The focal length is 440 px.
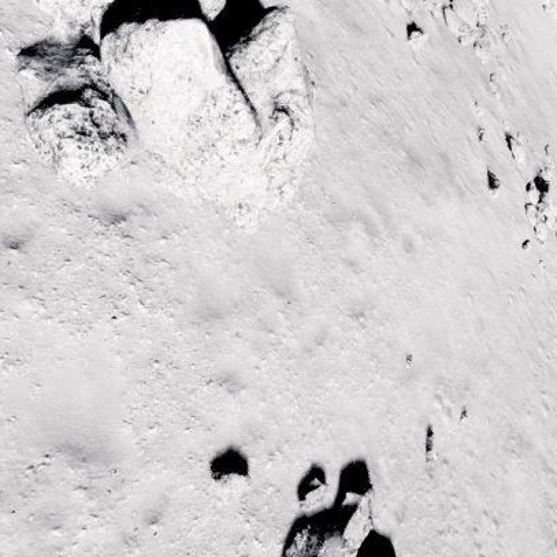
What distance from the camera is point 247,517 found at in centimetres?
745

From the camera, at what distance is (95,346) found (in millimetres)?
6116

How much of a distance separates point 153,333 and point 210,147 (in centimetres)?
296

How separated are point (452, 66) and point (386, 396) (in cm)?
1215

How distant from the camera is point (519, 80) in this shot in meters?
19.5

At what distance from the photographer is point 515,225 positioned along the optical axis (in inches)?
667

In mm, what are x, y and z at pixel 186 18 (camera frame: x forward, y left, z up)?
(5249, 1186, 3359)

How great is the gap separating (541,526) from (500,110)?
48.0 feet

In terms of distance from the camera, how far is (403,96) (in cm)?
1297

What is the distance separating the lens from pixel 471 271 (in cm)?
1402

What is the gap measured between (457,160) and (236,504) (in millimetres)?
12428

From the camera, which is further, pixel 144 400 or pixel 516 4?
pixel 516 4

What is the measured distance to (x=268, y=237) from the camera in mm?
8616

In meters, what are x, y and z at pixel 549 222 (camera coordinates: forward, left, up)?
(18.90, -11.46, 2.48)

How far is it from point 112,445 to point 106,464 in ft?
0.77

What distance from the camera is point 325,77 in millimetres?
10699

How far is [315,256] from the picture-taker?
945 cm

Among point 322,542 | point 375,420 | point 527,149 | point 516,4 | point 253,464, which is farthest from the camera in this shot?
point 516,4

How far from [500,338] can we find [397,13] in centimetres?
1103

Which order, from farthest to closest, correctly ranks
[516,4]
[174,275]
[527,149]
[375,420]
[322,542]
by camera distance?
[516,4] → [527,149] → [375,420] → [322,542] → [174,275]

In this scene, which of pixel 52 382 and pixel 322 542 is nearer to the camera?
pixel 52 382

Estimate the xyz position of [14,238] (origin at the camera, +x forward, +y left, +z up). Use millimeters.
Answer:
(5586, 3472, 535)

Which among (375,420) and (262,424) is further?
(375,420)
